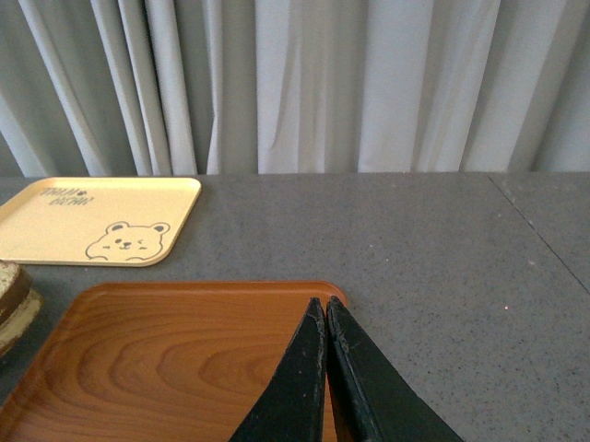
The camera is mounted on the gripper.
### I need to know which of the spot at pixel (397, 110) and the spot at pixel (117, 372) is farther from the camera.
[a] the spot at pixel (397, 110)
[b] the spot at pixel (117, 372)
a

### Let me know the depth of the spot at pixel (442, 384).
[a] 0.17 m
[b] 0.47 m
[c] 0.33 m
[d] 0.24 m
c

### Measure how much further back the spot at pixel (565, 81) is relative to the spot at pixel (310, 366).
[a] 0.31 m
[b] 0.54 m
b

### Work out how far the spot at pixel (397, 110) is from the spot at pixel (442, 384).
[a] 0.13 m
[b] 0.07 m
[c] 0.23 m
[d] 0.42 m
d

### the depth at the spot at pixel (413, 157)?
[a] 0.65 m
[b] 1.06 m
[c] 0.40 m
a

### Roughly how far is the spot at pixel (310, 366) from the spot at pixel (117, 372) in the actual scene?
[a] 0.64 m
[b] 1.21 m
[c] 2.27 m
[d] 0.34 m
d

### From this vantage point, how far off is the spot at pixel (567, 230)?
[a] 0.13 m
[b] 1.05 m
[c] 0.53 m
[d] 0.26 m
c

